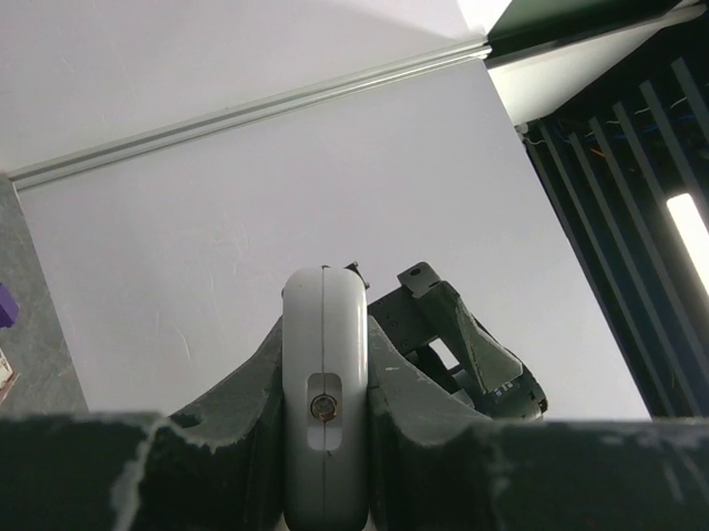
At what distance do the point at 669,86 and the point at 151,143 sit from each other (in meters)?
1.89

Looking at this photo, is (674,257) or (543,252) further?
(674,257)

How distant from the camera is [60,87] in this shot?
629mm

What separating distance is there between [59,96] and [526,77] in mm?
1494

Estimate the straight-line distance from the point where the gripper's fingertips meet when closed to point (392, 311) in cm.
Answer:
15.8

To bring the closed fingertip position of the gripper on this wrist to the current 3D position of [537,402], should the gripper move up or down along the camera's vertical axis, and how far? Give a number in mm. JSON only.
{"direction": "down", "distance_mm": 75}

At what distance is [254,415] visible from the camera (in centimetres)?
7.6

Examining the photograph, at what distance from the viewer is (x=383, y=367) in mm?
101

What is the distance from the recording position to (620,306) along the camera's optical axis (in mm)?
2440

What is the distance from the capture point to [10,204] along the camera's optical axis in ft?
2.31

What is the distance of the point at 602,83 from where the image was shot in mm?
2075

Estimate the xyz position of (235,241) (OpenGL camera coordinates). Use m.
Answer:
(-0.213, 0.042, -0.846)

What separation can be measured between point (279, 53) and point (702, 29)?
5.360 ft

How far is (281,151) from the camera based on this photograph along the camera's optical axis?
89.3 centimetres

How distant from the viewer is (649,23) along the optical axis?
5.095 feet

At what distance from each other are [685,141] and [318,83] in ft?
5.37

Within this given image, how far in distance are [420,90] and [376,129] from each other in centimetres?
13.4

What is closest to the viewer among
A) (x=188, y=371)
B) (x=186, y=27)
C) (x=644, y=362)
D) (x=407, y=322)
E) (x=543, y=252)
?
(x=407, y=322)

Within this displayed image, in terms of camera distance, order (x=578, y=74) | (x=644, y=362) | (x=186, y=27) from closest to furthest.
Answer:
(x=186, y=27) < (x=578, y=74) < (x=644, y=362)

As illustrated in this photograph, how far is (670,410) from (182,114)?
2.58 meters

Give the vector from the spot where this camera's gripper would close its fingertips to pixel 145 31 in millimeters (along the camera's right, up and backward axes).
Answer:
(-261, 321, -452)

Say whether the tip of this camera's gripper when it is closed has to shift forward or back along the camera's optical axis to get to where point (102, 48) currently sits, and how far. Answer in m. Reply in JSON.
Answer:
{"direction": "forward", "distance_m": 0.448}

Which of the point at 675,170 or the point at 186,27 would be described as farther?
the point at 675,170

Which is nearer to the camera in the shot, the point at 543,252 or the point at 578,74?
the point at 543,252

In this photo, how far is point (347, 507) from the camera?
0.276 ft

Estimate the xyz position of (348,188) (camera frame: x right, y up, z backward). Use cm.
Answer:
(-1.3, 14.5, -90.7)

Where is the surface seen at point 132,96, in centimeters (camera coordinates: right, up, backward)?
(-34.2, 25.9, -71.7)
